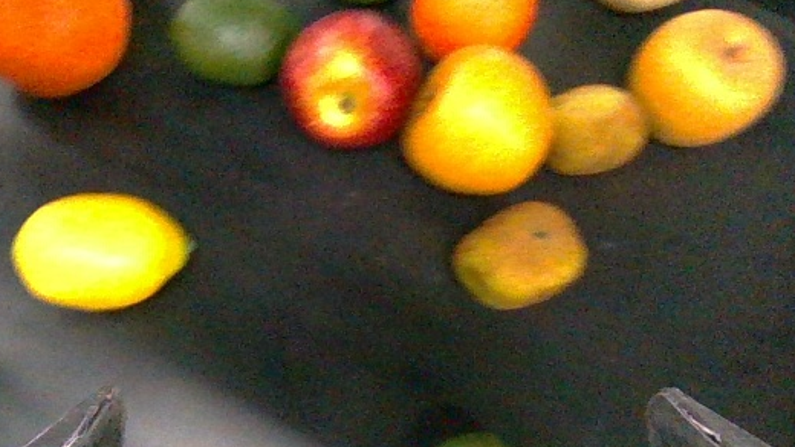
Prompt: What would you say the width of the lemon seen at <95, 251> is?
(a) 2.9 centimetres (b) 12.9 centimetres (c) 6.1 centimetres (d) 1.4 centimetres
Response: (c) 6.1 centimetres

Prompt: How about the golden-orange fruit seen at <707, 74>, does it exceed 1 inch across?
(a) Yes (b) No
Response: (a) Yes

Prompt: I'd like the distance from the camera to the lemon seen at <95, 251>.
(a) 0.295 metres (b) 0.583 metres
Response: (a) 0.295 metres

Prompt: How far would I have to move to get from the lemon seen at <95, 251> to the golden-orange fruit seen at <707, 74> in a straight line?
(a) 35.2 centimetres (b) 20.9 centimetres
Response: (a) 35.2 centimetres

